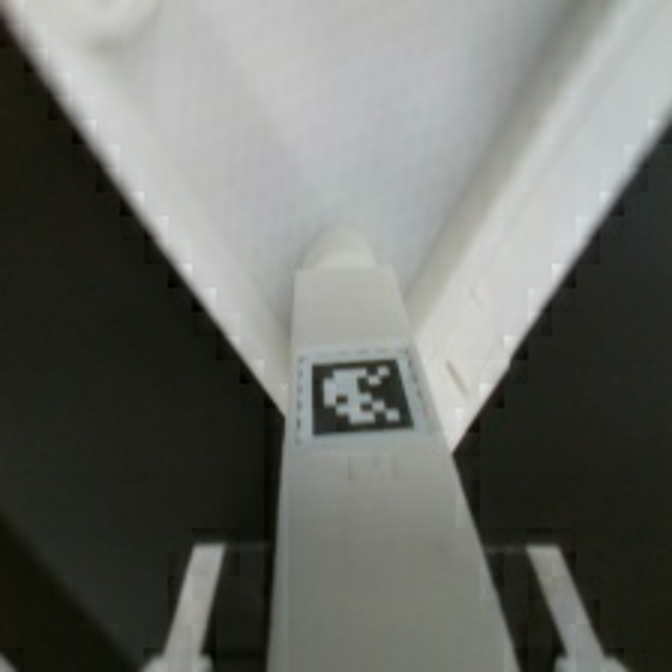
<question>Looking at this photo, what's the depth of the spot at x=604, y=391? (Unit: meters) Number only.</question>
<answer>0.202</answer>
<question>depth from camera for the spot at x=52, y=88
(Unit: meters) Number only.</question>
<answer>0.167</answer>
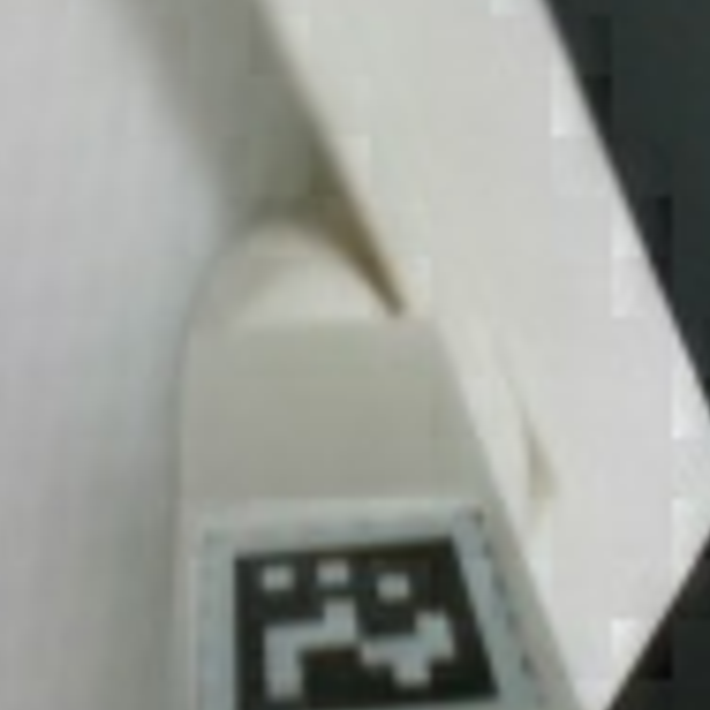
<question>Looking at this photo, what's the depth of the spot at x=479, y=207? (Unit: meters) Number only.</question>
<answer>0.163</answer>
<question>depth from camera for the spot at x=268, y=388
(Unit: meters) Number only.</question>
<answer>0.125</answer>
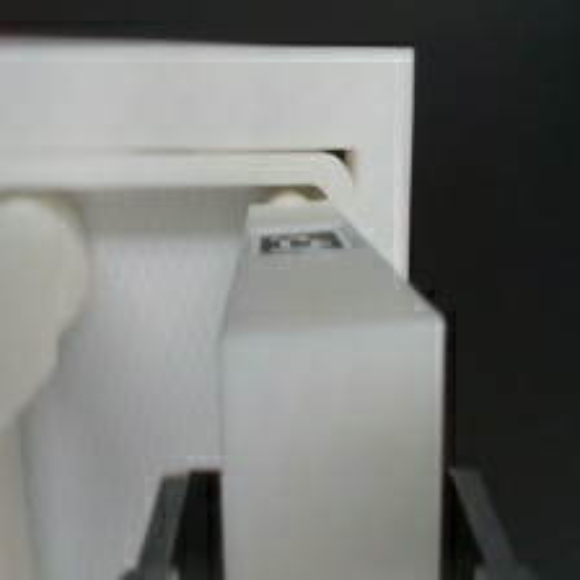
<question>Looking at this photo, what's the depth of the spot at x=381, y=182? (Unit: meters) Number only.</question>
<answer>0.157</answer>
<question>depth from camera for the spot at x=457, y=107
(Unit: meters) Number only.</question>
<answer>0.182</answer>
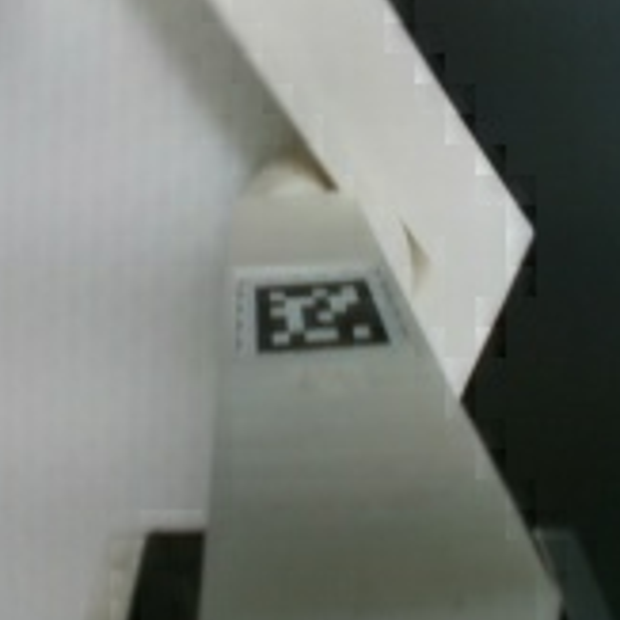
<question>Looking at this photo, what's the depth of the spot at x=123, y=51? (Unit: meters) Number only.</question>
<answer>0.164</answer>
<question>depth from camera for the spot at x=226, y=62
(Unit: meters) Number only.</question>
<answer>0.168</answer>
